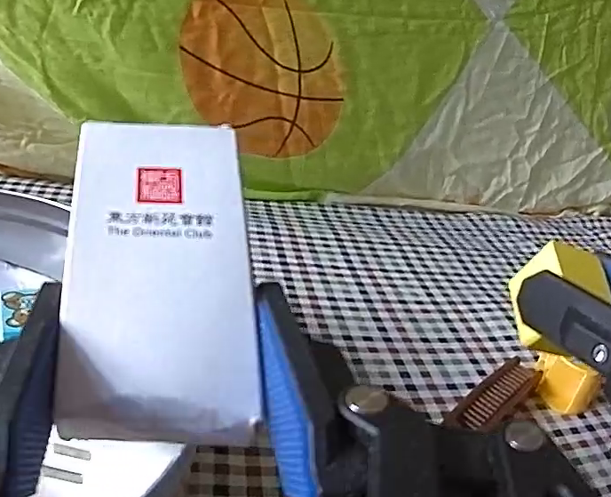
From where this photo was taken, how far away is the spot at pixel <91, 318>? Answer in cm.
10.1 centimeters
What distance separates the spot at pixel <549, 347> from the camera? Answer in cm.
17.1 centimeters
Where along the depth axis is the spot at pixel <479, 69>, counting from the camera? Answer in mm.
510 millimeters
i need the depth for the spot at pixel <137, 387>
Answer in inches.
3.9 inches
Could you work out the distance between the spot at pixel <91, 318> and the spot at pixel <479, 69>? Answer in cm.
50.1 centimeters
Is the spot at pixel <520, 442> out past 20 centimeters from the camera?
no
